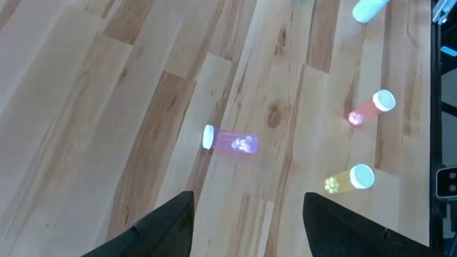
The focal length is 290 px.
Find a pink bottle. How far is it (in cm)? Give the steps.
Location: (381, 104)
Edges: (348, 119), (393, 96)
Size in pixels = sqrt((393 - 348)^2 + (119 - 96)^2) = 51 px
Actual size: about 6.5 cm
Distance from the camera = focal length * actual size / size in pixels = 290 * 6.5 / 51 = 37.0 cm
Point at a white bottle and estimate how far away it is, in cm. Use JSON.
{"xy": [361, 12], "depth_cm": 45.3}
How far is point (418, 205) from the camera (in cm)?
39.4
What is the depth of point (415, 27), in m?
0.498
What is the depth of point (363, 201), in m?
0.373
